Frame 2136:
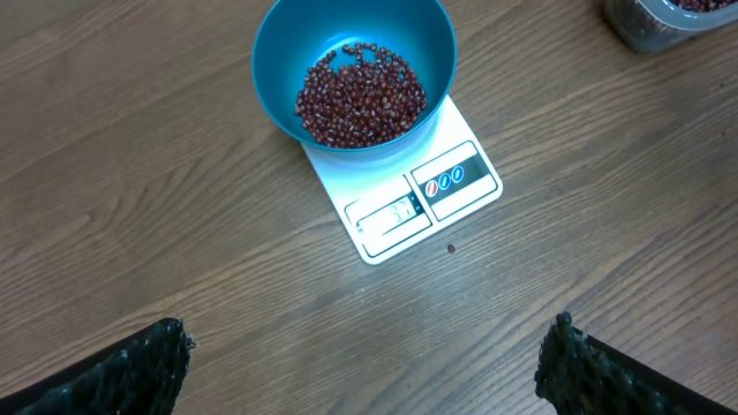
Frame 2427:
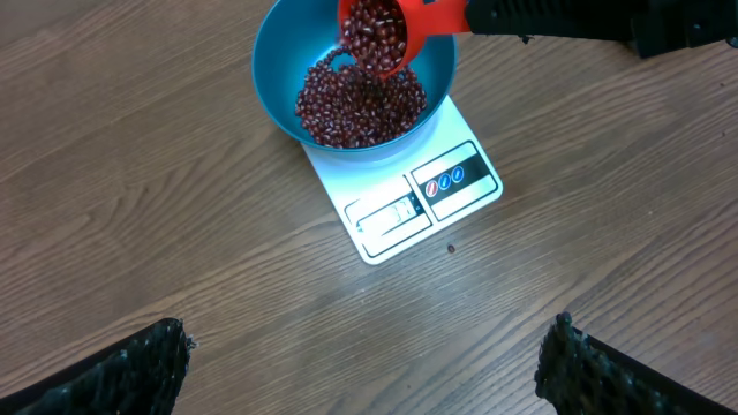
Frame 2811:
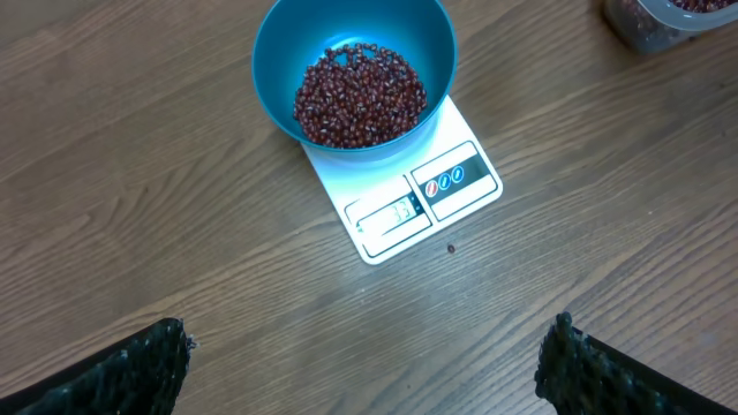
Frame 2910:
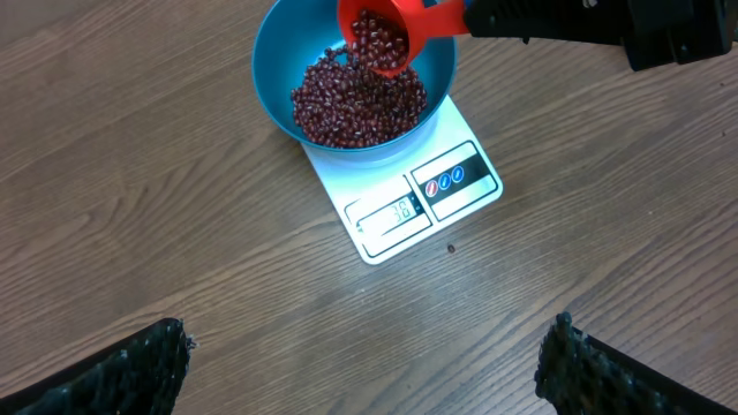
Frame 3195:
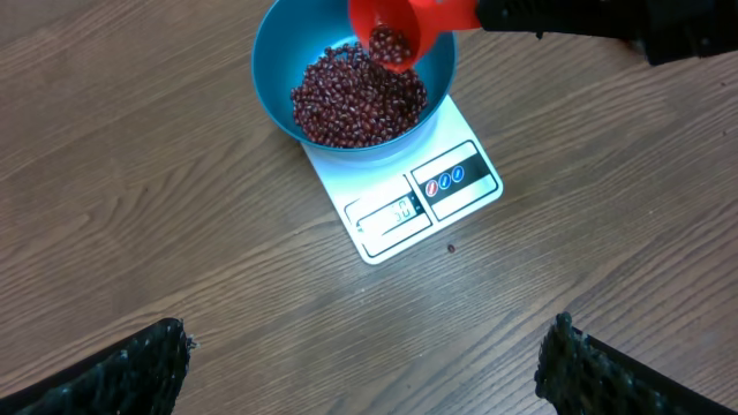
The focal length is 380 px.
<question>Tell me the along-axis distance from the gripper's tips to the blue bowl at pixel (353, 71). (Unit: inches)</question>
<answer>12.0 inches.</answer>
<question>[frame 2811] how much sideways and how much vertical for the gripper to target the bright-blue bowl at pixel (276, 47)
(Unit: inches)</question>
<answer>3.3 inches left; 2.2 inches up.</answer>
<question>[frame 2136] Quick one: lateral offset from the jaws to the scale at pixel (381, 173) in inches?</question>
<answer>0.4 inches right.</answer>
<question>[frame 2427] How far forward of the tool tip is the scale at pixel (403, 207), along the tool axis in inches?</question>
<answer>9.9 inches.</answer>
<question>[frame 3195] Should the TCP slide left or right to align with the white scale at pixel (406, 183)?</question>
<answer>Right.</answer>
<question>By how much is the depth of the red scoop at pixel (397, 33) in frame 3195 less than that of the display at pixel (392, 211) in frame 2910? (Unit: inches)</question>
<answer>4.4 inches.</answer>
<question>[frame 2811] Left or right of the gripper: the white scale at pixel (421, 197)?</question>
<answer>Right.</answer>
